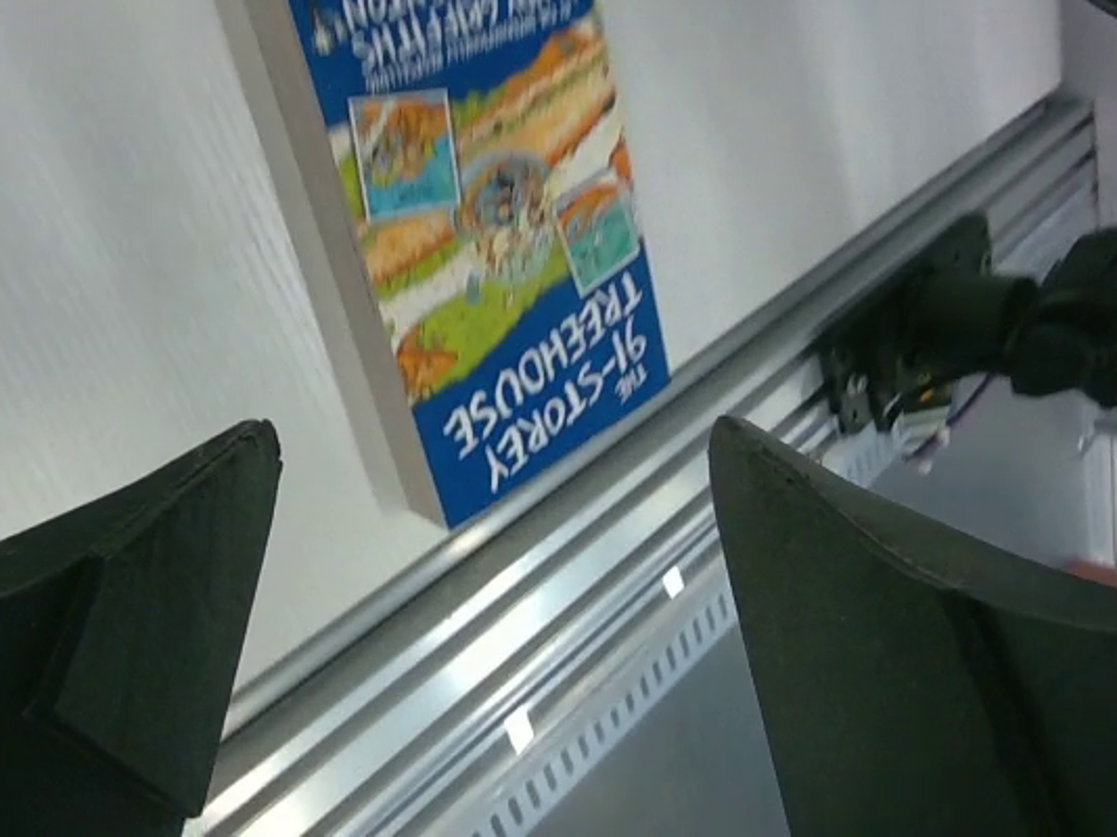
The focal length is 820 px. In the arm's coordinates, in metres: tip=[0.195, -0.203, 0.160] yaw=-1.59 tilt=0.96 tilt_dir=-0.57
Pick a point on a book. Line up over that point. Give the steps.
Book: at (463, 130)
Where the gripper would land: (226, 361)
Gap right in the picture ≈ 0.076 m
Gap up in the picture ≈ 0.077 m
Picture right, in the arm's axes = (cos(yaw), sin(yaw)) = (cos(-1.59), sin(-1.59)) = (-0.019, -1.000)
Picture up, in the arm's axes = (-sin(yaw), cos(yaw)) = (1.000, -0.019)
Move = gap right * picture right + gap up * picture up = 0.076 * (-0.019, -1.000) + 0.077 * (1.000, -0.019) = (0.076, -0.077) m
Target = tip + move = (0.195, -0.203) + (0.076, -0.077) = (0.271, -0.280) m
Distance to move = sqrt(0.076^2 + (-0.077)^2) = 0.108 m
Already lined up (within 0.02 m)? 0.108 >= 0.02, so no
